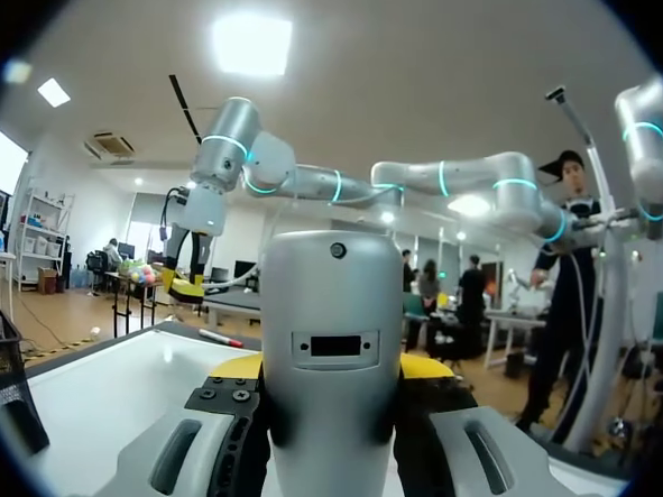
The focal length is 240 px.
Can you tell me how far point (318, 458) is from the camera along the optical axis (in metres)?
0.061

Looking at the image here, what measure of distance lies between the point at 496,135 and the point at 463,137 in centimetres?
39.9

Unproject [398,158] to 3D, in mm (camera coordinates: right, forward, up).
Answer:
(884, 2901, 1192)

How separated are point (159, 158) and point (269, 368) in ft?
14.827

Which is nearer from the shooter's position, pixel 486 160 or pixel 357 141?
pixel 486 160

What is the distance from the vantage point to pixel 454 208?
410.0cm

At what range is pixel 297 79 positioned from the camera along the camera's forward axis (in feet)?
5.700

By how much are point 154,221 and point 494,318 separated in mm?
6472

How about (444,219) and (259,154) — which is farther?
(444,219)

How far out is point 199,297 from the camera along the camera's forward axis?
0.364 metres

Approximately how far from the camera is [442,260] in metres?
4.583

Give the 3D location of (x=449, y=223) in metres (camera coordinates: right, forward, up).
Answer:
(2.524, 4.651, 0.544)

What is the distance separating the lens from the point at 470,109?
171.7cm

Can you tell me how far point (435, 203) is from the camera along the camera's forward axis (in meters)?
4.044

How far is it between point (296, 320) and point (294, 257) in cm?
1.9

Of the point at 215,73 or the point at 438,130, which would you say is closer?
the point at 215,73

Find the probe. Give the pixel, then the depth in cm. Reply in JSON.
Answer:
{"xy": [332, 304], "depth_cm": 6.9}

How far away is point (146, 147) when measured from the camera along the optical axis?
105.37 inches
